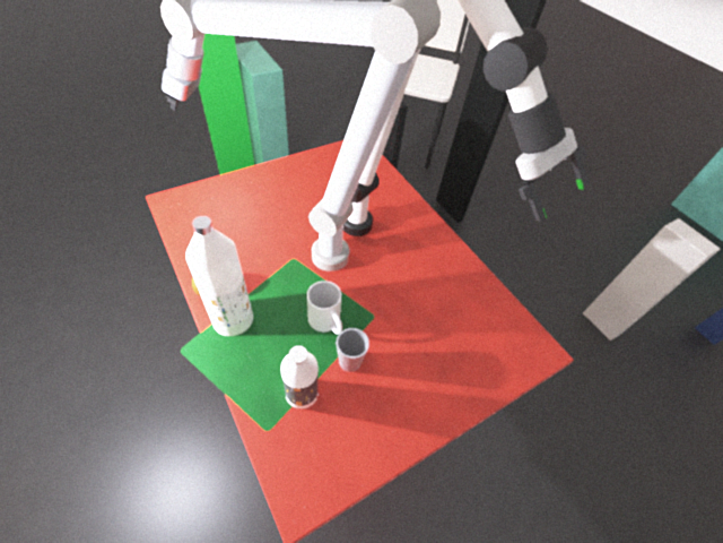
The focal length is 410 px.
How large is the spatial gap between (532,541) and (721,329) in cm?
129.5

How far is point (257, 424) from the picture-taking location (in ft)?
2.630

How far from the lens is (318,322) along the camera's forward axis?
0.908m

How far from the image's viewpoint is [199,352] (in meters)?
0.882

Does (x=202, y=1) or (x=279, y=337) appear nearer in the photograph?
(x=202, y=1)

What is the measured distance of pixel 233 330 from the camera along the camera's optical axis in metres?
0.897

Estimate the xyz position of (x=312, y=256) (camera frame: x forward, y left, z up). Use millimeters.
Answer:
(1049, 125, 39)

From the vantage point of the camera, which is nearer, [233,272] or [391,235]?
[233,272]

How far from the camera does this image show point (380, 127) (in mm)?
704

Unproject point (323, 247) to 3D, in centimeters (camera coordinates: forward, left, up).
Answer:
(100.4, 9.2, 5.9)

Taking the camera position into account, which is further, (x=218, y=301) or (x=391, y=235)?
(x=391, y=235)

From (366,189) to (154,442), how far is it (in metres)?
1.181

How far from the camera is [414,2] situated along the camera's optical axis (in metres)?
0.543

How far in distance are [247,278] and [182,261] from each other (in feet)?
0.567

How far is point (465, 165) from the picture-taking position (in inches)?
79.10

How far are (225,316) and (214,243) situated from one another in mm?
194

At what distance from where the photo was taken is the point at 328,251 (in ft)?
3.310
